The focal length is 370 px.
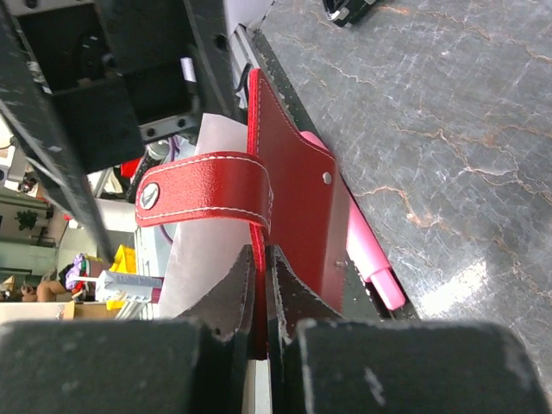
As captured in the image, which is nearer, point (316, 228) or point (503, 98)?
point (316, 228)

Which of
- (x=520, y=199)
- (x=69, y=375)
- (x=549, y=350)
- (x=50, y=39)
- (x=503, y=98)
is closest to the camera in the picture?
(x=69, y=375)

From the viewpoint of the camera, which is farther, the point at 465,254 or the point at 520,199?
the point at 465,254

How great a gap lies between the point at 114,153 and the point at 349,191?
279 mm

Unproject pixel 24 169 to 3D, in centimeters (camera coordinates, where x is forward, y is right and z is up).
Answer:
(80.8, -56.0, 8.4)

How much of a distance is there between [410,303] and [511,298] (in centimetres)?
8.9

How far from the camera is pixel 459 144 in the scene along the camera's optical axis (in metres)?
0.33

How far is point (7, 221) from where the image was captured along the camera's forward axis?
14.737ft

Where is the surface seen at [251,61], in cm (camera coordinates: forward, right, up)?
(66.0, -4.4, 25.8)

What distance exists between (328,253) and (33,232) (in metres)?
5.45

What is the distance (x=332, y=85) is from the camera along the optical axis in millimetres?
484

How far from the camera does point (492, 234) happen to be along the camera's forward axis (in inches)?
11.73

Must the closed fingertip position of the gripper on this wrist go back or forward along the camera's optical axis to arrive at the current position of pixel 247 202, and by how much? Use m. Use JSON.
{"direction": "back", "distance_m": 0.029}

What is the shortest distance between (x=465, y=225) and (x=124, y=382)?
33.4 cm

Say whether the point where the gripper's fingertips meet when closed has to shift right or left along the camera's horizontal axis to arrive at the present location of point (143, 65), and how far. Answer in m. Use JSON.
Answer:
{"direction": "left", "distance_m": 0.065}

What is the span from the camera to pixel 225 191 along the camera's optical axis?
0.12 metres

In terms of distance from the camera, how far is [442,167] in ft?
1.12

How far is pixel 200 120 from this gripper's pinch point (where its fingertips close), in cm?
11.9

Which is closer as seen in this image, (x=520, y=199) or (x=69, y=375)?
(x=69, y=375)

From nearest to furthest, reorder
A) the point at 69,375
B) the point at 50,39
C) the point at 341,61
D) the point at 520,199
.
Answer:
the point at 69,375, the point at 50,39, the point at 520,199, the point at 341,61

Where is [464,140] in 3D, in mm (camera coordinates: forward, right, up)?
(331, 166, 59)

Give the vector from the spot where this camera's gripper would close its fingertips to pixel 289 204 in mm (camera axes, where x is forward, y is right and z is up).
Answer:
(11, 11, 19)

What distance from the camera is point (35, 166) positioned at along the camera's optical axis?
0.633ft

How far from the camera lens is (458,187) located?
1.074ft

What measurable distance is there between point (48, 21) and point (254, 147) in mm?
124

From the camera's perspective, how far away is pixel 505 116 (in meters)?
0.31

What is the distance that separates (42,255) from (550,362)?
17.841ft
